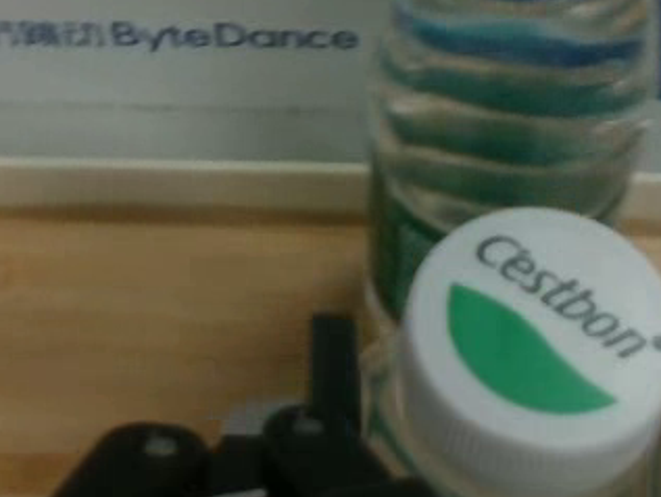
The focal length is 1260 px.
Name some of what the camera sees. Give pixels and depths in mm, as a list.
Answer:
- tray [32, 341]: 368 mm

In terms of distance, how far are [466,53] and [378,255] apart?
80mm

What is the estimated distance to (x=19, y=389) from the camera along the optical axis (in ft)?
1.186

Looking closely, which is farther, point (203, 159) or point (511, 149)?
point (203, 159)

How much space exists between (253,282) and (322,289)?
2.0 centimetres

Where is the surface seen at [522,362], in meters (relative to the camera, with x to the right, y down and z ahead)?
(0.023, 0.013, 0.151)

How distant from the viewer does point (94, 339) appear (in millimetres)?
367

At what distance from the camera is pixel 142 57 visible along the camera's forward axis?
38.4 centimetres

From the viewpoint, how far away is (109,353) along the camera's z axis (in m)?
0.365

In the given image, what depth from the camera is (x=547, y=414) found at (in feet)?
0.482

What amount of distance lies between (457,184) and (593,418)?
0.415 ft

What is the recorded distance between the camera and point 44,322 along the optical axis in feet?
1.215

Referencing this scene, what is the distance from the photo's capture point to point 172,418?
1.162 ft

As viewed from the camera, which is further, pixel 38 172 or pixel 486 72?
pixel 38 172

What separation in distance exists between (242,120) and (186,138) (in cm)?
1.9

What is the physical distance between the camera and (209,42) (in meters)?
0.376

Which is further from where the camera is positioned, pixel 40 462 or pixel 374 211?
pixel 40 462

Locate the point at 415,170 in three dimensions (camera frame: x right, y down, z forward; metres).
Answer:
(0.018, -0.017, 0.271)
